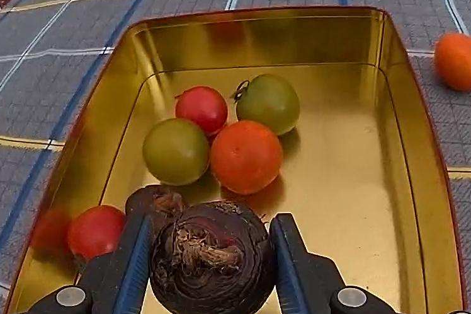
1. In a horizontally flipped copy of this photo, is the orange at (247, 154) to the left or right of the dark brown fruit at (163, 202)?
left
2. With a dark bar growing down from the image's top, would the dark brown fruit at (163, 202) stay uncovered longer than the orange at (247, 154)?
yes
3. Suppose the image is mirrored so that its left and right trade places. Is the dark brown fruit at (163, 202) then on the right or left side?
right
